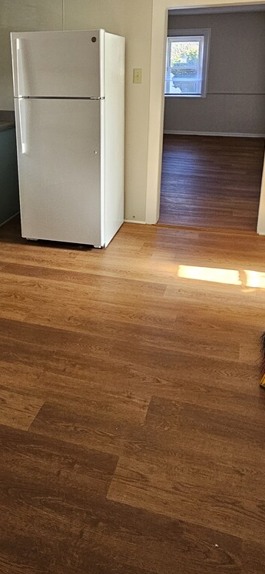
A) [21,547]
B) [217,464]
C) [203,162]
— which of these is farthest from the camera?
[203,162]

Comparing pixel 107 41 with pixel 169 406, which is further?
pixel 107 41

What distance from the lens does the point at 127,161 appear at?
4.06 metres

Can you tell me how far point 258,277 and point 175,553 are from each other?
205 cm

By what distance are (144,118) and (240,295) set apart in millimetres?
1796

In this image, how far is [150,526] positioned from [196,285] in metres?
1.73

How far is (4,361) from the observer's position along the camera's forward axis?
7.72 feet

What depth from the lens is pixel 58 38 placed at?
9.62ft

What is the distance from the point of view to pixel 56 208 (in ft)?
11.7

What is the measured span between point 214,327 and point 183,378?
0.50 meters

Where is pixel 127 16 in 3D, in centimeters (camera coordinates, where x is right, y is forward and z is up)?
(-3, 354, 228)

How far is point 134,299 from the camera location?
9.69 ft

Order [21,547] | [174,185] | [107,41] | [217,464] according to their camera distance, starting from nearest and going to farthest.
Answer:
[21,547]
[217,464]
[107,41]
[174,185]

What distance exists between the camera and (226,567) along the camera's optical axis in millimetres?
1552

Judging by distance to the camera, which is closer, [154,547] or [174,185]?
[154,547]

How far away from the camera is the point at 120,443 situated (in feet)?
6.34

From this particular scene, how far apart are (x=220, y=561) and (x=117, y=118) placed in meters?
2.96

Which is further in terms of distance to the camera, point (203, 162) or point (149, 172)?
point (203, 162)

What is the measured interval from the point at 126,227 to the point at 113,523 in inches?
113

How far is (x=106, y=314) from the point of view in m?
2.78

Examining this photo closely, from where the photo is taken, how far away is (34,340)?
2.51 metres

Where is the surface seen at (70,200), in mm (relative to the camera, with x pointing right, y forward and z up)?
(-481, 3486, 676)

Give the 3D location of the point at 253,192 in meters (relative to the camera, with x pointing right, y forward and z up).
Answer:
(1.38, 5.25, 1.09)
